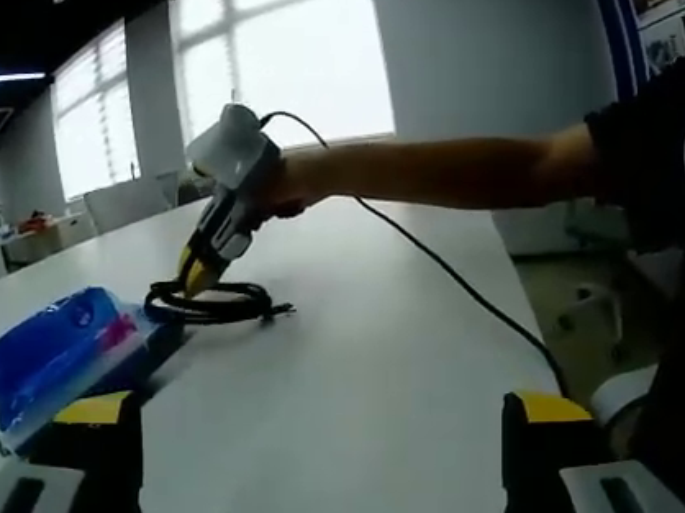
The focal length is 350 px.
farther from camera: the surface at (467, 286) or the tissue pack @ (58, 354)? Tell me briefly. My answer is the surface at (467, 286).
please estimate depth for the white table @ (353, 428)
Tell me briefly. Depth: 178 millimeters.
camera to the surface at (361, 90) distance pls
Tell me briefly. That's 2184 millimeters.
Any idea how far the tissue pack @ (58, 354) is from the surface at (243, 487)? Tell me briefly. Approximately 154 millimeters.
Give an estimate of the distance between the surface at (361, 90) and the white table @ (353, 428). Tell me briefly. I'd say 2353 millimeters.
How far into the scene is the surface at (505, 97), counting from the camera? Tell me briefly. Close to 1905 millimeters.
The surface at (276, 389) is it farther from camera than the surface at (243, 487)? Yes
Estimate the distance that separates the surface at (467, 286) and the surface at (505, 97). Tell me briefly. Around 2114 millimeters, point to point.
